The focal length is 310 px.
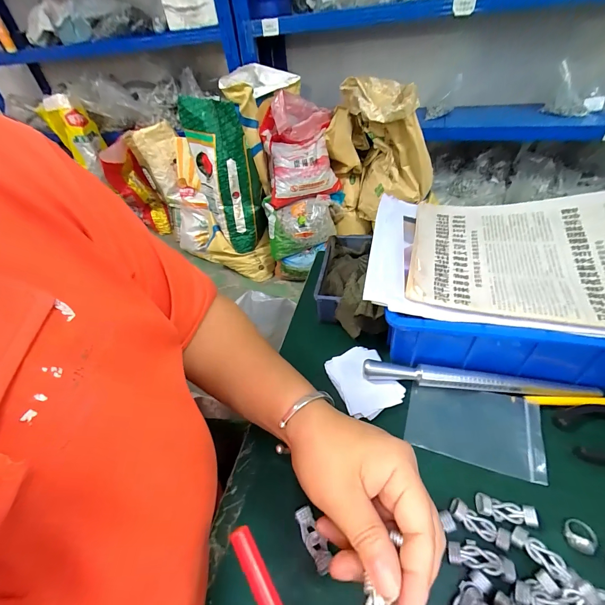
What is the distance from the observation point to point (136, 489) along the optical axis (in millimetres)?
166

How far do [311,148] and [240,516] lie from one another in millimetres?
1439

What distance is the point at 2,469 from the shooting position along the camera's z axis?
108mm

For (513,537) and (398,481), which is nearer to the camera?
(398,481)

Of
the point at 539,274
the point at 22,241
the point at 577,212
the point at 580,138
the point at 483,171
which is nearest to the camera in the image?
the point at 22,241

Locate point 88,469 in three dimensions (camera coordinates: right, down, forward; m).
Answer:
(-0.101, 0.079, 0.148)

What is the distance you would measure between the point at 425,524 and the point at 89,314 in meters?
0.21

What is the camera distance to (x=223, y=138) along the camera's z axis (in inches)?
54.57

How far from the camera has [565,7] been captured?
1.01 m

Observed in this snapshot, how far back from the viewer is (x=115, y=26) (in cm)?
200.8

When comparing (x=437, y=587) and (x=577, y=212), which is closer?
(x=437, y=587)

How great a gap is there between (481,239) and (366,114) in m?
1.01

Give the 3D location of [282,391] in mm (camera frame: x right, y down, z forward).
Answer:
(-15, 67, 235)

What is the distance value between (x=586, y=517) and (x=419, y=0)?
1.49 meters

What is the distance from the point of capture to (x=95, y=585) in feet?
0.48

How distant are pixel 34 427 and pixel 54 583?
0.07 meters

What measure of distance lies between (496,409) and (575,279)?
15.2 centimetres

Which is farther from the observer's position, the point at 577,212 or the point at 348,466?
the point at 577,212

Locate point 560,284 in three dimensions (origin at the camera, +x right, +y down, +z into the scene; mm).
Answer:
(256, -18, 311)

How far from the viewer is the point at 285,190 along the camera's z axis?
4.653ft

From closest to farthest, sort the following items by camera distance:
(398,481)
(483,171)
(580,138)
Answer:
(398,481) → (580,138) → (483,171)

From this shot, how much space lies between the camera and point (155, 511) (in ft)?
0.57

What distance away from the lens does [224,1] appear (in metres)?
1.95
